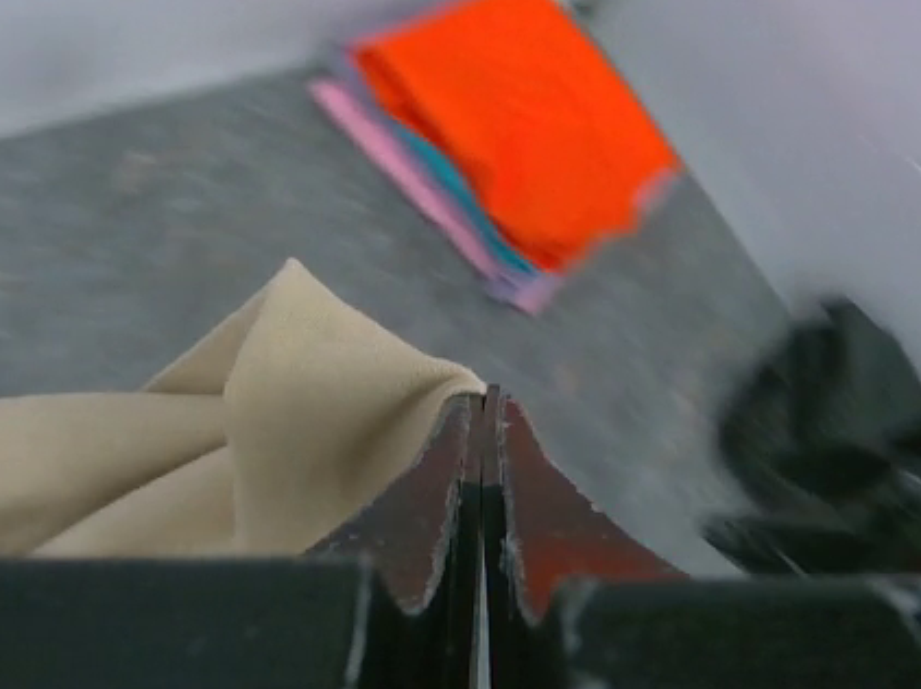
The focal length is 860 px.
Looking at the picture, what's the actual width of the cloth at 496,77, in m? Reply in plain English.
Measured across, the cloth at 496,77 comes to 0.231 m.

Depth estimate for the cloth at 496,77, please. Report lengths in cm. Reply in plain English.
In camera coordinates, the cloth at 496,77 has a depth of 68.9 cm.

